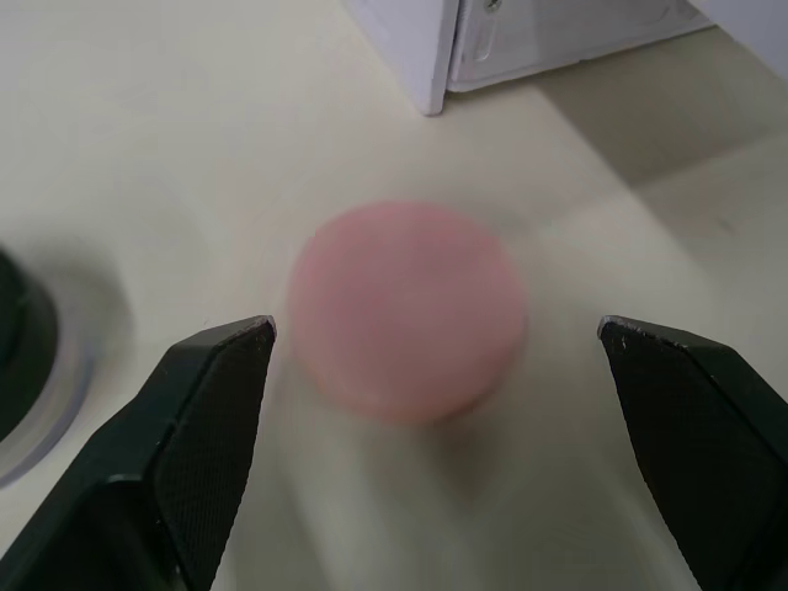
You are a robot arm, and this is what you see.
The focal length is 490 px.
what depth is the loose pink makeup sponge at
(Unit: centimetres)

Approximately 10.6cm.

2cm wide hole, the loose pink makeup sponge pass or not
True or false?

False.

